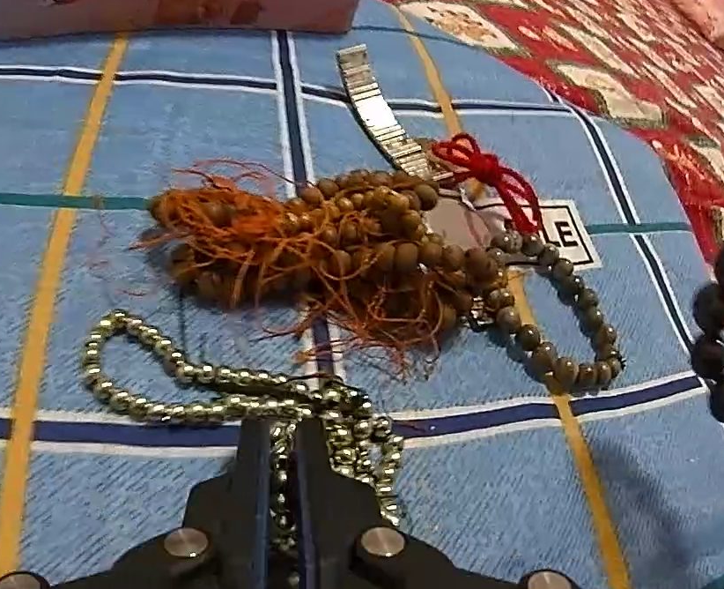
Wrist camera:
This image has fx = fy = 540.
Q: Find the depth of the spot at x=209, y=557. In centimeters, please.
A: 7.0 centimeters
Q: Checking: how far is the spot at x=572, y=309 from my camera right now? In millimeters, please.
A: 200 millimeters
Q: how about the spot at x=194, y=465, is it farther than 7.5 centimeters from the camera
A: yes
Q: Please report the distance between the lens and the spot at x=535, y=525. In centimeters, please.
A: 13.6 centimeters
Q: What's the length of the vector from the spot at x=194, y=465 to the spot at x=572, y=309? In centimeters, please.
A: 14.9 centimeters
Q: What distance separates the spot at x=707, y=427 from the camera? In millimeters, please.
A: 174 millimeters
